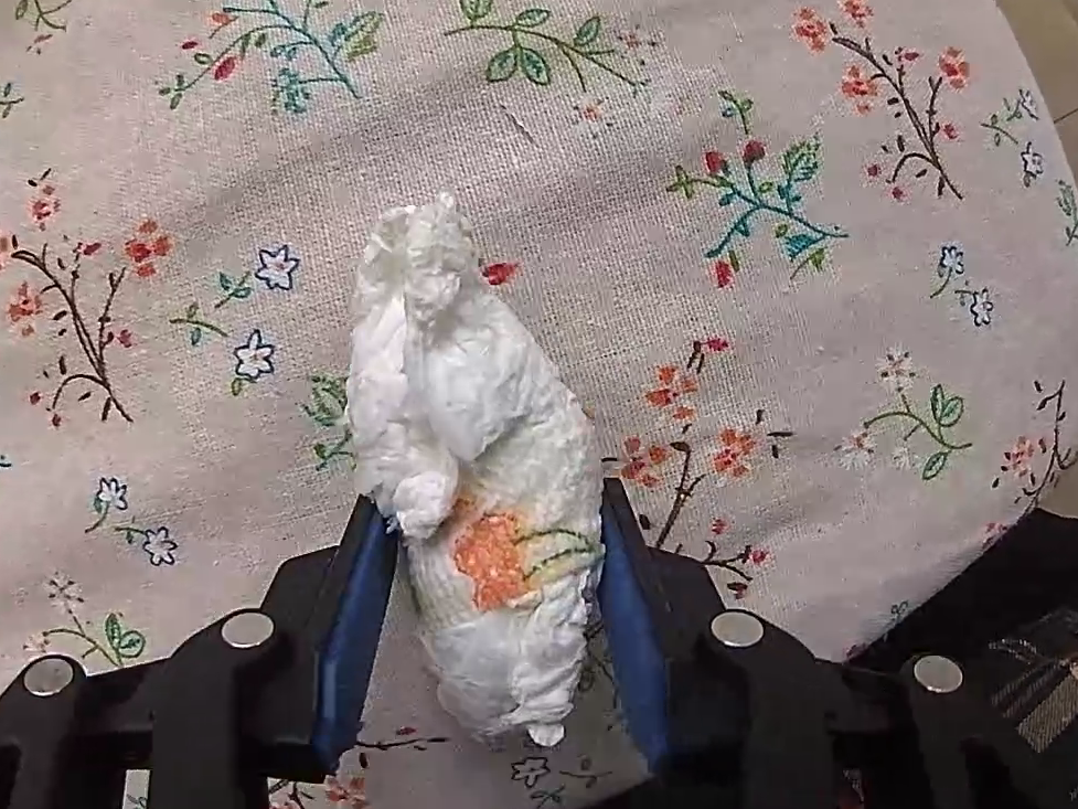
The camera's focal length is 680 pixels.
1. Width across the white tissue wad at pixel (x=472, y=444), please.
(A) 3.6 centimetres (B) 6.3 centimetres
(A)
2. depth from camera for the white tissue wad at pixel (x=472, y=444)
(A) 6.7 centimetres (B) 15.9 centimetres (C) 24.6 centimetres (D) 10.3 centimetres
(D)
